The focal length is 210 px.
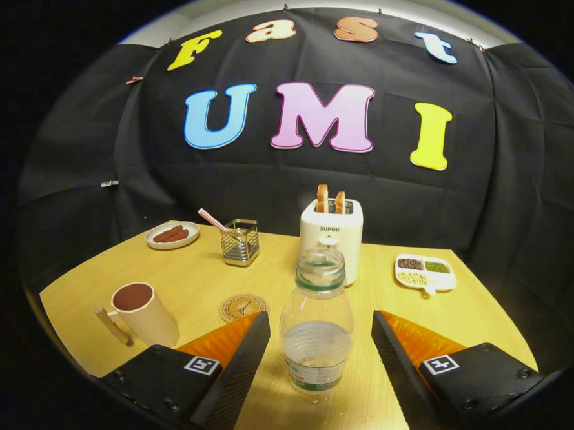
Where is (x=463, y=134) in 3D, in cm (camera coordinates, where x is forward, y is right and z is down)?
(53.8, 64.0, -37.8)

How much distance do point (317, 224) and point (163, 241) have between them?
54.2 centimetres

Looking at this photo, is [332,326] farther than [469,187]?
No

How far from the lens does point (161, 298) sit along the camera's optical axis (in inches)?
13.90

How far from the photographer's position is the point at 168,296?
1.182 ft

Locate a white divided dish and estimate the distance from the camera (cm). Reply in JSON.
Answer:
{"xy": [425, 273], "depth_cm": 39.9}

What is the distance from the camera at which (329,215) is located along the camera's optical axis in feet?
1.330

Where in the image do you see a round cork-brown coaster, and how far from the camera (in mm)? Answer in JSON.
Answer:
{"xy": [241, 306], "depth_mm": 337}

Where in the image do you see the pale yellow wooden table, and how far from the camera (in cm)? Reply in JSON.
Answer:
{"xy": [486, 323], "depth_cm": 20.4}

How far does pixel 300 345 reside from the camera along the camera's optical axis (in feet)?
0.388

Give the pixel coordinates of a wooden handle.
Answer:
[113,326]

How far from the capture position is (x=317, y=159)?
2.324 ft

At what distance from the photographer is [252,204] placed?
81.2 centimetres

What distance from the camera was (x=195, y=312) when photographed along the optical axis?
1.054 feet

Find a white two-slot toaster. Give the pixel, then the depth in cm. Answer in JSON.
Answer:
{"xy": [331, 236], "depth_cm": 38.1}

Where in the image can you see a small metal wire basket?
(240, 242)

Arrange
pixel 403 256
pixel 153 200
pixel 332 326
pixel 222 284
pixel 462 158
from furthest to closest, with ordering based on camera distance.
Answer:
pixel 153 200, pixel 462 158, pixel 403 256, pixel 222 284, pixel 332 326

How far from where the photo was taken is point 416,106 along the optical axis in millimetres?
567

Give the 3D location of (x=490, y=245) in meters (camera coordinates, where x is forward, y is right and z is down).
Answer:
(0.540, 0.795, 0.123)

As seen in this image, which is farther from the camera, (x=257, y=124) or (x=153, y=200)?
(x=153, y=200)

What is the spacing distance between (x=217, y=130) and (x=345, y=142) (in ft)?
1.644

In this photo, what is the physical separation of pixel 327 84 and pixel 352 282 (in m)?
0.749

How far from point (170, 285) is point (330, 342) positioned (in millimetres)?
420
